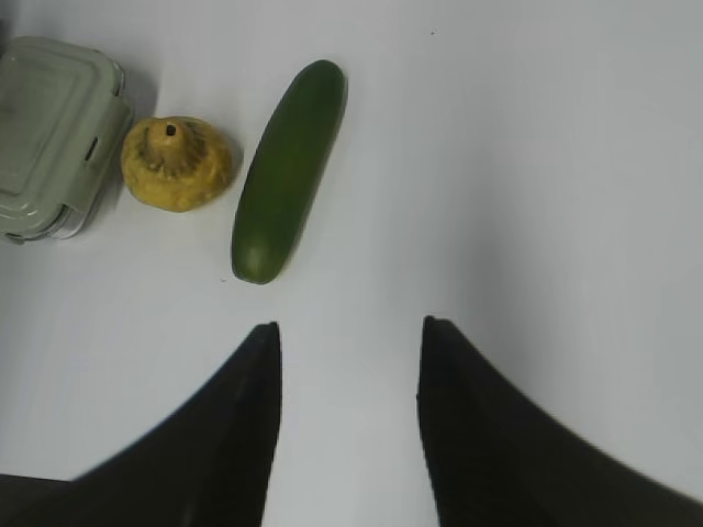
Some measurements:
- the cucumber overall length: 17.7 cm
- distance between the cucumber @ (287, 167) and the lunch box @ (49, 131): 16.7 cm
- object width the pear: 7.8 cm
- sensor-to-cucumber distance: 37.4 cm
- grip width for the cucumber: 5.0 cm
